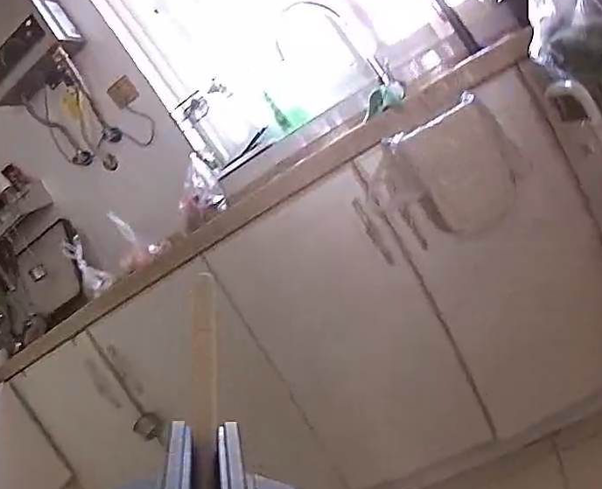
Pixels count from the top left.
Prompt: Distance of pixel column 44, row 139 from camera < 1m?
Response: no

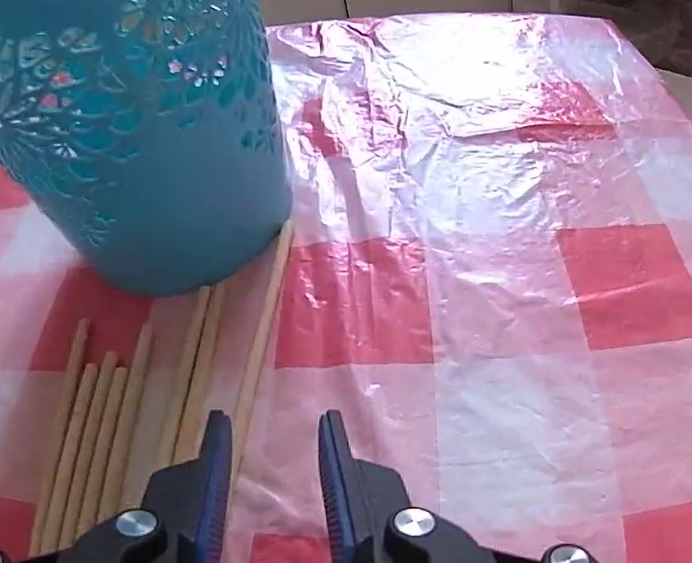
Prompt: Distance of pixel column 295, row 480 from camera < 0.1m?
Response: no

